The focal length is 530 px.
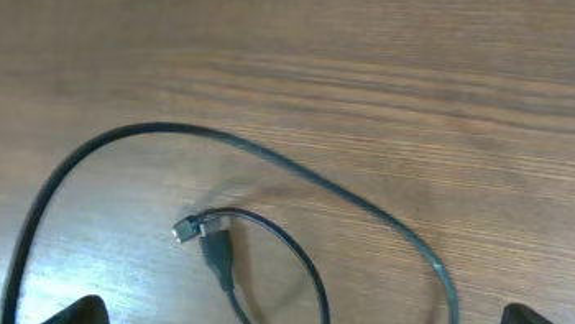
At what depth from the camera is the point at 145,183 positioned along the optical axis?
429 millimetres

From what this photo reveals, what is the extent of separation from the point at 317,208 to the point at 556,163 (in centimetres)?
15.4

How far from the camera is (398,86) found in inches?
13.60

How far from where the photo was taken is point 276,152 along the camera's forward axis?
38.2 cm

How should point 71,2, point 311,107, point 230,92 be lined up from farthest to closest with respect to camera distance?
point 71,2
point 230,92
point 311,107

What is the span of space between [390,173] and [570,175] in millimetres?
108

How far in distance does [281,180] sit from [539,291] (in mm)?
180

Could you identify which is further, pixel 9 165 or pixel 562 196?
pixel 9 165

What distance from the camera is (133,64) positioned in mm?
432

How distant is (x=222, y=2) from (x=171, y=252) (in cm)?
19.5

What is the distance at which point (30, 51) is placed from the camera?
1.569 ft

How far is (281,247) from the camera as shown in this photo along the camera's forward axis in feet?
1.26

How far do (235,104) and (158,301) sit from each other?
16.7cm

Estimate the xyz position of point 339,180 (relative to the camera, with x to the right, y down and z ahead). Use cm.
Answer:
(3.6, 1.2, 36.4)

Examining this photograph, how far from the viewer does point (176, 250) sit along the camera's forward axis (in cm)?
41.9

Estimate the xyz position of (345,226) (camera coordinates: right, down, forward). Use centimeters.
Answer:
(4.0, 4.3, 36.3)

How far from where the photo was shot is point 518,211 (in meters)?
0.32

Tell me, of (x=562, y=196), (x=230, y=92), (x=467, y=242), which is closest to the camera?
(x=562, y=196)

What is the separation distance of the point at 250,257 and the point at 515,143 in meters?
0.20

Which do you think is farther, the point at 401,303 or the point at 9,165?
the point at 9,165

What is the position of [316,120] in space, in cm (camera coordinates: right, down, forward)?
(2.0, -2.9, 36.9)

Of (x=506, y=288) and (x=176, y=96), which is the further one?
(x=176, y=96)

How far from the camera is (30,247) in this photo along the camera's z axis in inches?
18.97
